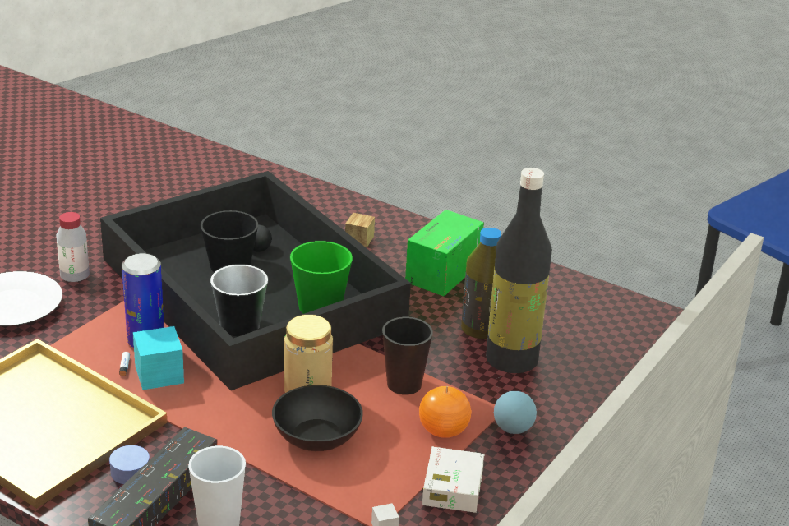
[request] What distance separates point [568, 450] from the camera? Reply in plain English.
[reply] Approximately 5.1 feet.
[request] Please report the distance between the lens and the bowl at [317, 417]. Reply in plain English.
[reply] I'd say 6.0 feet.
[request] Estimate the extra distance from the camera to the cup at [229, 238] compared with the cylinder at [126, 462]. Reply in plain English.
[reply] Roughly 1.2 feet farther from the camera.
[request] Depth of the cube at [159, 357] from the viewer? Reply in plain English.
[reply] About 6.1 feet.
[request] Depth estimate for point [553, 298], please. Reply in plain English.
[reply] Estimated at 6.9 feet.
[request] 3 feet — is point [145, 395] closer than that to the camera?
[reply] no
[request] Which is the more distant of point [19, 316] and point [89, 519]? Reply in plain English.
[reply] I'd go with point [19, 316].
